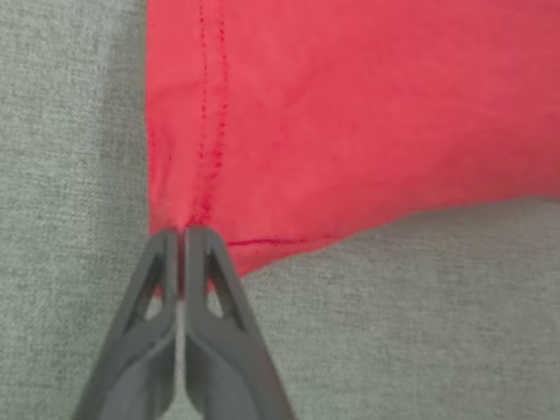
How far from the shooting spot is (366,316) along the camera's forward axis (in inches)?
6.22

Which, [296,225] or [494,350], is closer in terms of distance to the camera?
[296,225]

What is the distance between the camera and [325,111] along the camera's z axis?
152 mm

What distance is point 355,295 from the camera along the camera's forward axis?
0.520 ft

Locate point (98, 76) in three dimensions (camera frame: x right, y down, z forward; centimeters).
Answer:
(-5.0, -3.7, 14.9)

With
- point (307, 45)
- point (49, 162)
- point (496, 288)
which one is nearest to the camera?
point (49, 162)

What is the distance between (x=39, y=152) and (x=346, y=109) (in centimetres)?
8.1

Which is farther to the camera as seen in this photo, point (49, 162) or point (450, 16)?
point (450, 16)

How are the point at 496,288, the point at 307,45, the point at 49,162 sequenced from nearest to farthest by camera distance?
the point at 49,162 → the point at 307,45 → the point at 496,288

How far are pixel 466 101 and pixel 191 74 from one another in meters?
0.078

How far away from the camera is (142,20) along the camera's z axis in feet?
0.537

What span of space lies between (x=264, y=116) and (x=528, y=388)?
4.47 inches

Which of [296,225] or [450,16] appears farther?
[450,16]

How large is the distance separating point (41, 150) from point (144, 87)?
1.40 inches

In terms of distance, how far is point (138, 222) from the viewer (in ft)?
0.452

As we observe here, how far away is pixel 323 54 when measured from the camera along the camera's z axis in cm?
15.7

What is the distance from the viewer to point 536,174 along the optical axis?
0.589 feet

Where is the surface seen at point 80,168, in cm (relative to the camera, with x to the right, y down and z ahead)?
(-5.1, -1.1, 13.6)

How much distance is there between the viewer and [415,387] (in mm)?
159

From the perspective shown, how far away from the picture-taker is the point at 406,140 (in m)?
0.158

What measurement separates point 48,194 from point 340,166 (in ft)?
0.244

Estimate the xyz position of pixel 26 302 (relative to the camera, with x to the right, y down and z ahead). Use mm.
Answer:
(-57, 21, 119)

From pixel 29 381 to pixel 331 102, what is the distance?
0.103m
